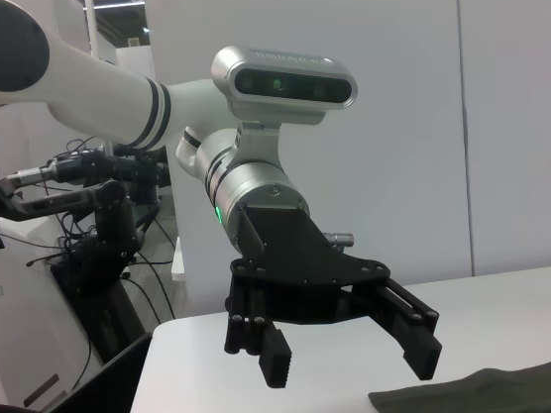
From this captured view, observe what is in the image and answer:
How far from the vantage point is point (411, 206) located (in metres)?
0.824

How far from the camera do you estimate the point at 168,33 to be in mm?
742

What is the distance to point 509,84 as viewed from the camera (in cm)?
79.6

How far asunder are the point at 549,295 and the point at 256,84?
1.595 feet

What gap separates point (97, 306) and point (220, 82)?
1516 mm

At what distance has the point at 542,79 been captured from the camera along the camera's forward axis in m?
0.797

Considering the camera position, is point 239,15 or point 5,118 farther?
point 5,118

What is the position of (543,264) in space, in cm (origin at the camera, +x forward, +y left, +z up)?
(84.7, -37.5, -8.2)

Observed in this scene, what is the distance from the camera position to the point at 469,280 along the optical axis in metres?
0.794

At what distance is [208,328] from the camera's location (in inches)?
29.28

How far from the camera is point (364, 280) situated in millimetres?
357

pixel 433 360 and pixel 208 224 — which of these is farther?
pixel 208 224

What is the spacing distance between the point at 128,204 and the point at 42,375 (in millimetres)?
577

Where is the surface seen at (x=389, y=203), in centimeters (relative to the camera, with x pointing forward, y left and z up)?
(82.1, -15.7, 0.4)

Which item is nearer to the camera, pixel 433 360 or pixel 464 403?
pixel 433 360

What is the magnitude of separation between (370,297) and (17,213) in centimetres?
140.5

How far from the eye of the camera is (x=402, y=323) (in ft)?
1.118

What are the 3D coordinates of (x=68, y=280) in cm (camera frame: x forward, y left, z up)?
(175.8, 59.9, -21.6)

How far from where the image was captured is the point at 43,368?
1.737 m

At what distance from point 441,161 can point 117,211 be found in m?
0.987

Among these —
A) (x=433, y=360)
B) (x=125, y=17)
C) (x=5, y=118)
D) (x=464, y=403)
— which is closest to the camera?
(x=433, y=360)

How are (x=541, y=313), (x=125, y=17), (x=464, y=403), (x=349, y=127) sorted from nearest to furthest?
(x=464, y=403), (x=541, y=313), (x=349, y=127), (x=125, y=17)

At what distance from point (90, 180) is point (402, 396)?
1247mm
